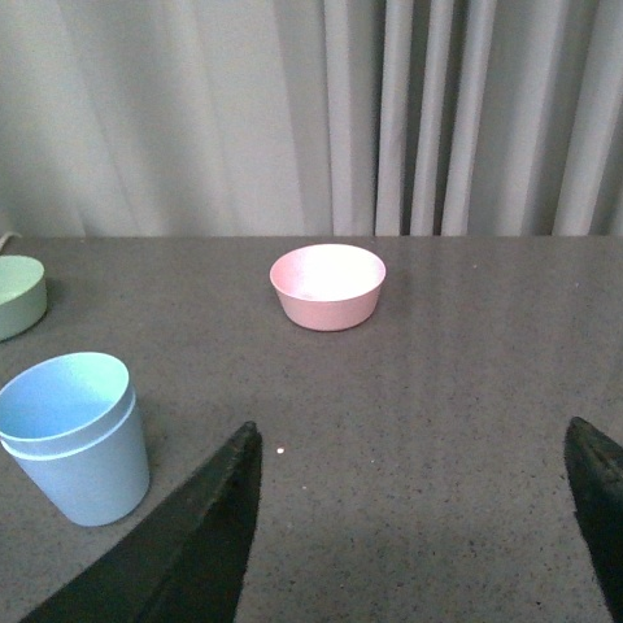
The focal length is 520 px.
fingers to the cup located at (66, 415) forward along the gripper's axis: 192 millimetres
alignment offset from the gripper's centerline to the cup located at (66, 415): left: 214 millimetres; down: 163 millimetres
